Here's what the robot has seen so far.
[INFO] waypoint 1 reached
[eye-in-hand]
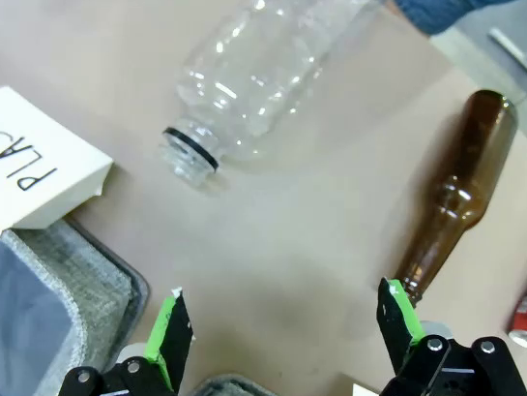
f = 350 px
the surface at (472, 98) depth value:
26 centimetres
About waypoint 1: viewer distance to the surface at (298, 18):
28 centimetres
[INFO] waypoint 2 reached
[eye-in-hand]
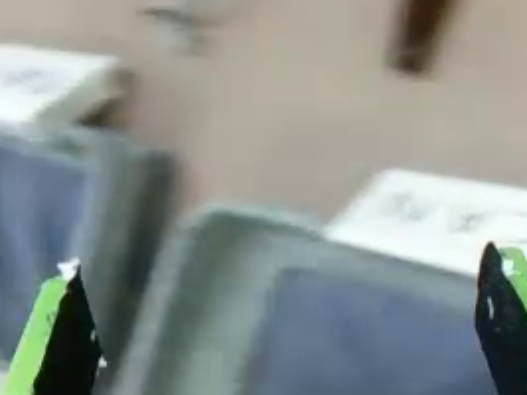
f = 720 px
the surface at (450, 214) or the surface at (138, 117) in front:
The surface at (450, 214)
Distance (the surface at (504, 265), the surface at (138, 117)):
44 centimetres
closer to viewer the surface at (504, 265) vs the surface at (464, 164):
The surface at (504, 265)
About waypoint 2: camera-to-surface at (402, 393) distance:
45 centimetres
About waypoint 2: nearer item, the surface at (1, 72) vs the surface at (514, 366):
The surface at (514, 366)
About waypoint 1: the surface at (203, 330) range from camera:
24 centimetres
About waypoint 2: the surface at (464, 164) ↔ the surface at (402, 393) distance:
15 centimetres
